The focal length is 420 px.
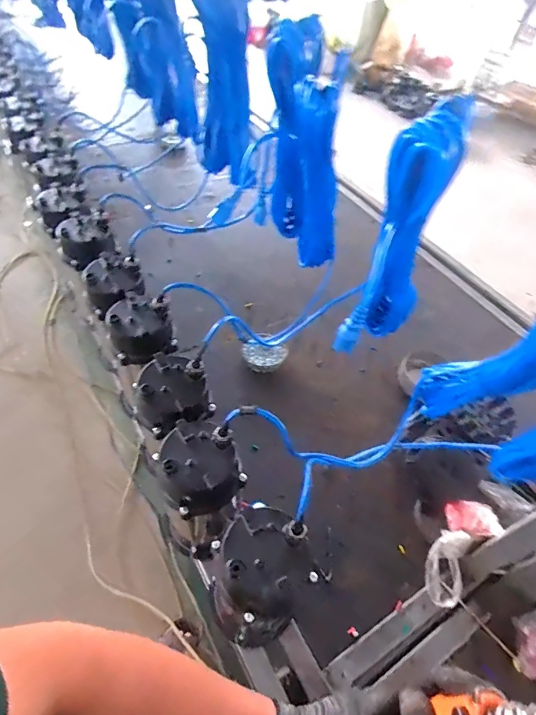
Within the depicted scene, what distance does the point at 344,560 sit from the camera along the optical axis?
0.820 meters

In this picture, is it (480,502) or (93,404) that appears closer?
(480,502)

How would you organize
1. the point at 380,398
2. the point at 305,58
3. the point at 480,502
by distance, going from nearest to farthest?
the point at 305,58 < the point at 480,502 < the point at 380,398

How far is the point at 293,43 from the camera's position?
0.578m

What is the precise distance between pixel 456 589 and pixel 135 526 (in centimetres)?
114.5

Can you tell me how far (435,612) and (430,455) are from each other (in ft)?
0.881

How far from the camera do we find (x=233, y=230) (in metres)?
1.200

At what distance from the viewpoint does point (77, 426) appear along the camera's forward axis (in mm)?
1748

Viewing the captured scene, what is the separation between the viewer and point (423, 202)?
49.3 centimetres

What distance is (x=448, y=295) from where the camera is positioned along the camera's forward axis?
1559 millimetres

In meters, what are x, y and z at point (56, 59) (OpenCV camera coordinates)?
(-0.802, -1.127, 1.580)

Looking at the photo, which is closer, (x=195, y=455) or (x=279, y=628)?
(x=195, y=455)

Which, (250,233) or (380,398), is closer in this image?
(380,398)

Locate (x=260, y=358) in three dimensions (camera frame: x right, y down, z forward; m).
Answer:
(-0.019, 0.001, 1.013)

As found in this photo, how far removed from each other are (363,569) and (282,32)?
0.895 meters

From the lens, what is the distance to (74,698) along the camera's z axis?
1.117 ft

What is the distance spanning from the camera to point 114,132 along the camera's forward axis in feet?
4.657

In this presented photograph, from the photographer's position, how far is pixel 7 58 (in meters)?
1.456

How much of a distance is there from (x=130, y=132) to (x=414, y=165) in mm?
1338

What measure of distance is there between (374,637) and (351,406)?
0.493 metres

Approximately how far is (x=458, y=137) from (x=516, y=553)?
0.566 m

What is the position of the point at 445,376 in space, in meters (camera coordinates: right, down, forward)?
(0.243, 0.026, 0.581)

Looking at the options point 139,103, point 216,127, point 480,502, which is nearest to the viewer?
point 480,502
